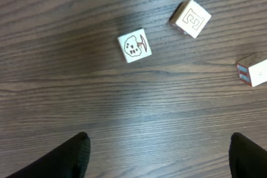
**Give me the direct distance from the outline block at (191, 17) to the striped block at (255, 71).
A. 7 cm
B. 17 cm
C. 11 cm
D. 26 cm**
C.

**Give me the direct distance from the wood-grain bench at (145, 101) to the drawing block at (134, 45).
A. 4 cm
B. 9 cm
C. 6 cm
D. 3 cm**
B.

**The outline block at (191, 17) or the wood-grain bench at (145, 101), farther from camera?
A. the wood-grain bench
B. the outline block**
A.

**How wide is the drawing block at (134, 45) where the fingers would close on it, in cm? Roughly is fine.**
3 cm

